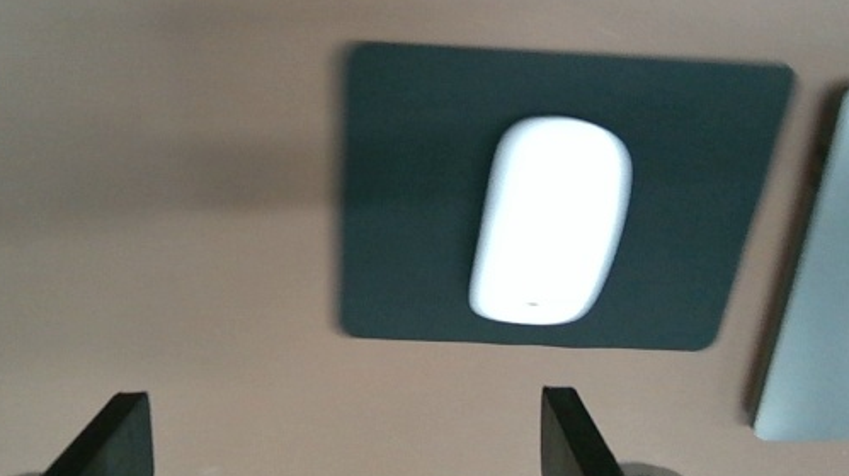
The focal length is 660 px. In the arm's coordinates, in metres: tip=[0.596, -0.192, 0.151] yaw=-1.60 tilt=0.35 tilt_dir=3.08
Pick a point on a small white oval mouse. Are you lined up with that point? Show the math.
Small white oval mouse: at (562, 170)
Going straight down, the gripper lands at: (372, 140)
Gap right in the image ≈ 0.085 m
Gap up in the image ≈ -0.007 m
Image right, in the arm's axes = (cos(yaw), sin(yaw)) = (cos(-1.60), sin(-1.60)) = (-0.029, -1.000)
Image up, in the arm's axes = (-sin(yaw), cos(yaw)) = (1.000, -0.029)
Move = gap right × image right + gap up × image up = 0.085 × (-0.029, -1.000) + (-0.007) × (1.000, -0.029) = (-0.009, -0.085) m
New position = tip + move = (0.596, -0.192) + (-0.009, -0.085) = (0.587, -0.277) m
Distance to move = √((-0.009)² + (-0.085)²) = 0.085 m
Lined up (within 0.02 m)? 0.085 ≥ 0.02, so no
